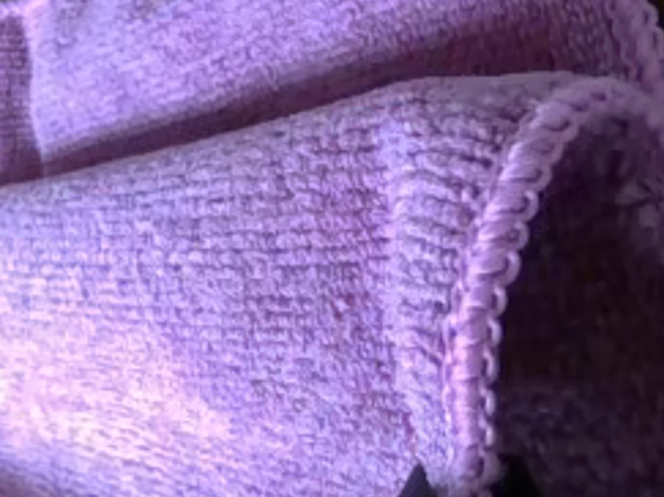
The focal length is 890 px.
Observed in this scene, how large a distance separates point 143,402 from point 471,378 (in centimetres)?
9.1

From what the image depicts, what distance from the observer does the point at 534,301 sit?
0.100m

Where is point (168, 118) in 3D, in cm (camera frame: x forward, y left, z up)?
(15.8, 2.8, 2.3)

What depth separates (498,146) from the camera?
91 millimetres

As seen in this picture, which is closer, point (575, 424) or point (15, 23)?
point (575, 424)

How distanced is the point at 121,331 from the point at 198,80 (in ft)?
0.149

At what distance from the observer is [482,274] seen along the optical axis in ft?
0.288

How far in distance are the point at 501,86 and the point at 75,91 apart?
0.105 metres

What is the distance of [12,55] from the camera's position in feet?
0.651

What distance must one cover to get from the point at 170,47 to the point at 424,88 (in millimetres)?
61

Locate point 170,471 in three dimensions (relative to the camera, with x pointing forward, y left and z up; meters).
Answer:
(0.161, 0.027, -0.038)

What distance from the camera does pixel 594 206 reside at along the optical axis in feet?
0.311

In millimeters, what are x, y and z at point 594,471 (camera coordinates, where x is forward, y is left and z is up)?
(100, -30, -26)

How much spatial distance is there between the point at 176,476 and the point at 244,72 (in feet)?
0.232

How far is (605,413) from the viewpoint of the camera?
99 millimetres

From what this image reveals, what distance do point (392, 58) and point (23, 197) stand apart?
93mm

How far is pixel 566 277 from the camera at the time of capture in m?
0.099

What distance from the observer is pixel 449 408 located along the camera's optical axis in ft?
0.280

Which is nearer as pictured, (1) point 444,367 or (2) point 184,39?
(1) point 444,367

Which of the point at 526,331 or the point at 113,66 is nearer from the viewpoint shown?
the point at 526,331

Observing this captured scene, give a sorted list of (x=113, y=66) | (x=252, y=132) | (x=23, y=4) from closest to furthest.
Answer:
1. (x=252, y=132)
2. (x=113, y=66)
3. (x=23, y=4)

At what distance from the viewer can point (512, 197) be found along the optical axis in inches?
3.46

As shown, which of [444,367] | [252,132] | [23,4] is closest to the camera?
[444,367]
